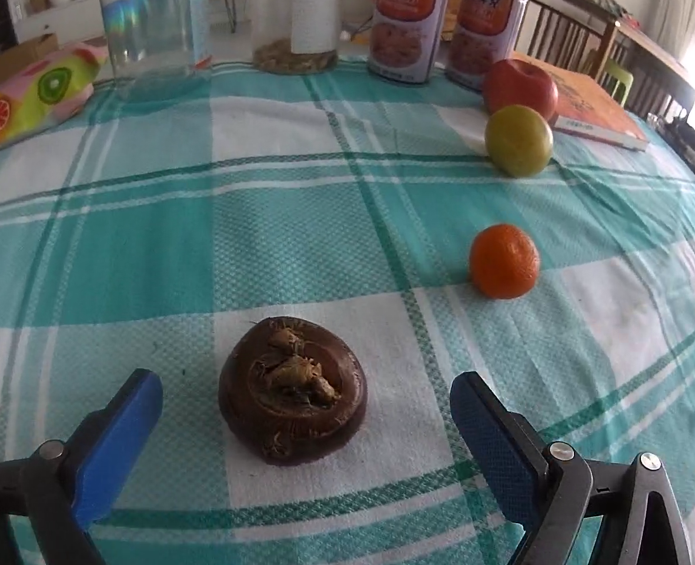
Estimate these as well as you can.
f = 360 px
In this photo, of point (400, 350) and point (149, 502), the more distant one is point (400, 350).
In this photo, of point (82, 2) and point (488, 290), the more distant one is point (82, 2).
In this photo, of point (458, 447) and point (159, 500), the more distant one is point (458, 447).
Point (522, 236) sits 14.9 cm from the camera.
